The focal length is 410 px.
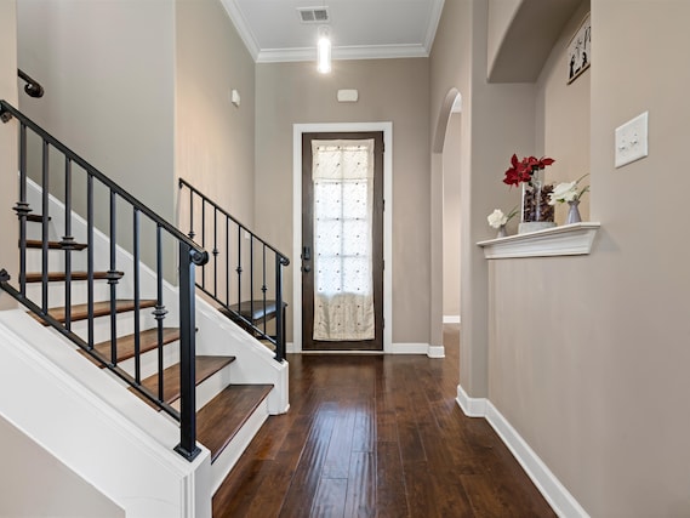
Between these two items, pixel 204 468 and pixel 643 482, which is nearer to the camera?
pixel 643 482

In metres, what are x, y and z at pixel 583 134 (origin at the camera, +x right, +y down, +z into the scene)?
(1.18, -0.62, 2.00)

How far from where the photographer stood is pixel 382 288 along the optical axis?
14.3 ft

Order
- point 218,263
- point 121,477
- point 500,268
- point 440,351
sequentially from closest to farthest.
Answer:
point 121,477
point 500,268
point 218,263
point 440,351

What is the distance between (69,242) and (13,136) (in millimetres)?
438

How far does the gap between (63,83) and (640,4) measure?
3.02m

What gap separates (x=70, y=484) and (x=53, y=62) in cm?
249

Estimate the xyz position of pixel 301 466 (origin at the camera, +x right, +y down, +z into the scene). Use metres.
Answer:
(-0.21, 0.98, 1.96)

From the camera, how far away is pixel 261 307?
323cm

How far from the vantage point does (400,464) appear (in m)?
1.97

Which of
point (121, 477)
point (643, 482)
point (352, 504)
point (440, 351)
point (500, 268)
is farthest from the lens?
point (440, 351)

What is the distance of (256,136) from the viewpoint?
4430 millimetres

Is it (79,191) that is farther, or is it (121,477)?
(79,191)

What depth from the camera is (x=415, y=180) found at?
4310mm

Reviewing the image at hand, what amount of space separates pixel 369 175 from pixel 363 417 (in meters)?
2.58

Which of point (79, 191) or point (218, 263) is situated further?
point (218, 263)

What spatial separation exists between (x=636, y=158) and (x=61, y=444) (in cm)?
200

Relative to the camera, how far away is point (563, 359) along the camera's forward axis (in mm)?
1613

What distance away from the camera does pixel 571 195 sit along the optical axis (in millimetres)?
1650

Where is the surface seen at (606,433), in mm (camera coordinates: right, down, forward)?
(844, 562, 1297)

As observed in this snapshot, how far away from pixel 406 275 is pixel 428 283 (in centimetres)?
24

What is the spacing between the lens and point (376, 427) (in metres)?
2.42

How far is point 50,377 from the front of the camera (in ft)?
4.57
